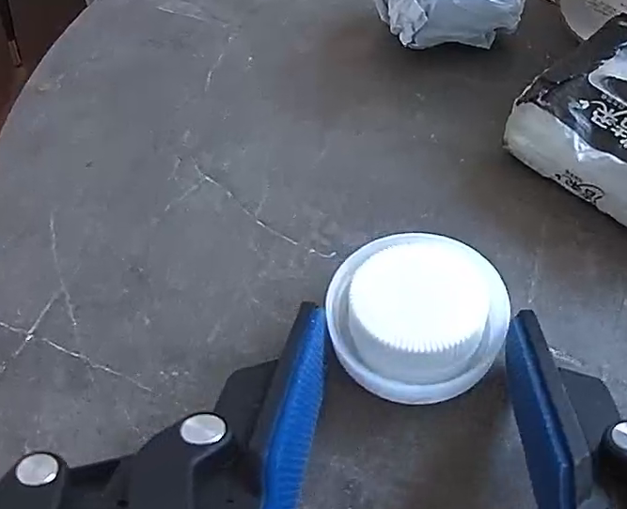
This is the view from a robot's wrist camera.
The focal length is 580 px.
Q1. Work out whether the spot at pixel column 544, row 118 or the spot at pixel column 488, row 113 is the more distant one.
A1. Looks like the spot at pixel column 488, row 113.

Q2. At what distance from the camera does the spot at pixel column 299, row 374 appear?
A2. The camera is 0.101 metres from the spot at pixel column 299, row 374.

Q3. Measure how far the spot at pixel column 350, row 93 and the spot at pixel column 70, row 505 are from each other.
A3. I get 0.150 metres.

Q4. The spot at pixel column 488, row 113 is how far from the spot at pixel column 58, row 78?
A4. 0.161 metres or so.

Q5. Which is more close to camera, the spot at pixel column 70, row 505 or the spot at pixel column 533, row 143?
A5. Pretty sure it's the spot at pixel column 70, row 505.

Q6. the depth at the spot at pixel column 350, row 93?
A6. Roughly 0.184 metres from the viewpoint.

